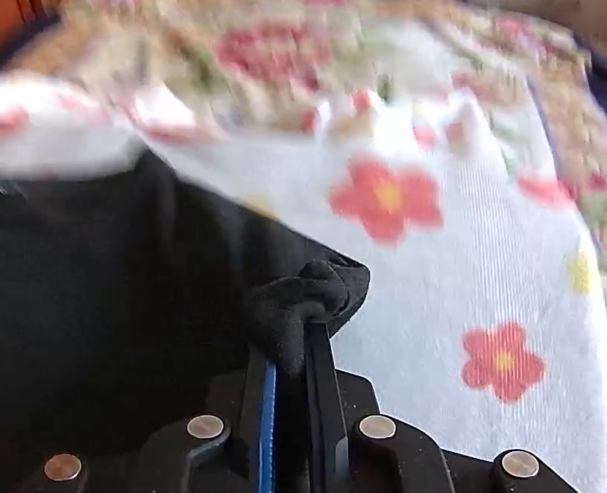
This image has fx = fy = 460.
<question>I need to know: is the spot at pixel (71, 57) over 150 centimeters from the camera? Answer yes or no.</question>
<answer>no</answer>
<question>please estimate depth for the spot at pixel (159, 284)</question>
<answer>17.0 centimeters</answer>
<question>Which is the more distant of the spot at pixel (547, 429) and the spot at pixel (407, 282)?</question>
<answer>the spot at pixel (407, 282)</answer>
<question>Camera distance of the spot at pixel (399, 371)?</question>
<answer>16.3 centimeters</answer>
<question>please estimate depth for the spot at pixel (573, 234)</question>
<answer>20.4 centimeters</answer>
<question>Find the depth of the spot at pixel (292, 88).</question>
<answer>77.6 centimeters</answer>
